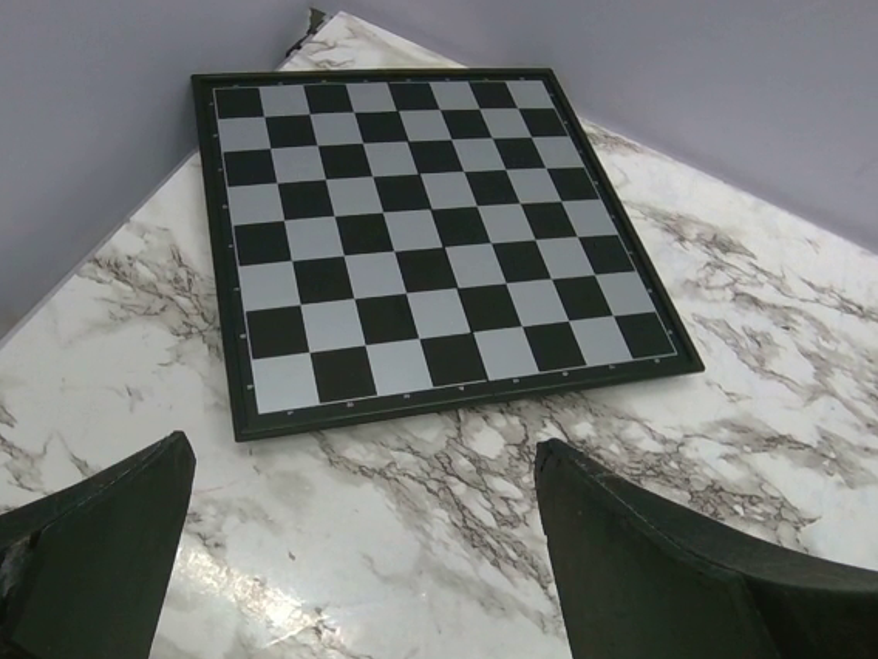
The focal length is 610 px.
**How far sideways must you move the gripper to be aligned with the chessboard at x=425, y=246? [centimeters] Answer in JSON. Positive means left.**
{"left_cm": -3.4}

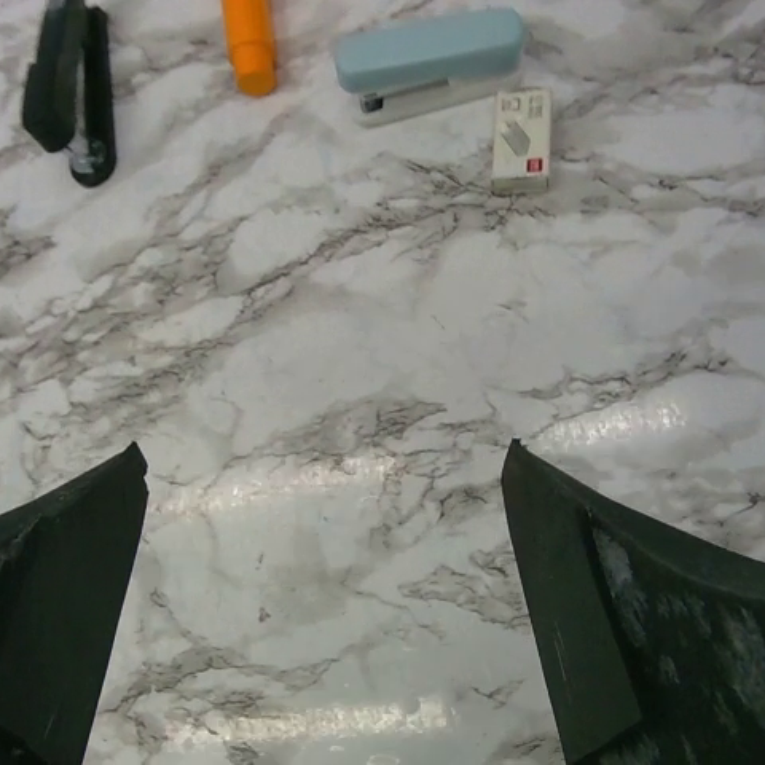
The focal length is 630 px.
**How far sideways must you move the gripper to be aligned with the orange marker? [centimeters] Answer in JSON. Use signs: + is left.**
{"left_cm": 6.0}

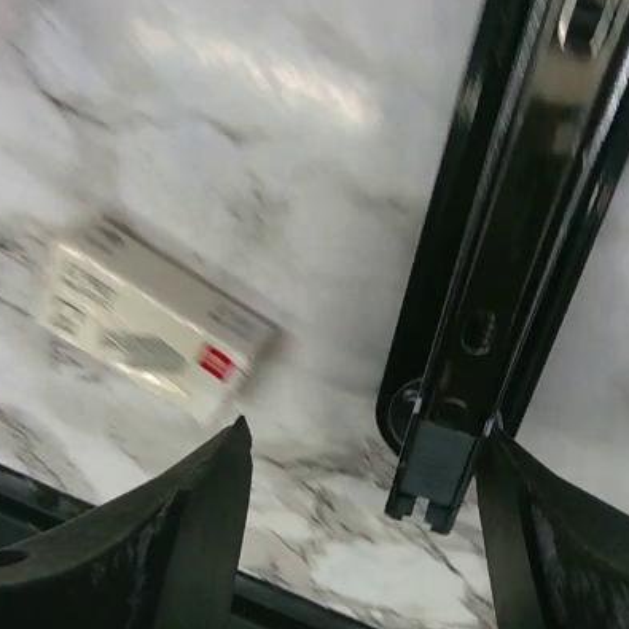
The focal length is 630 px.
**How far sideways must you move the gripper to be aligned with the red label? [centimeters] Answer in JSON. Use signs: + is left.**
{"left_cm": 3.6}

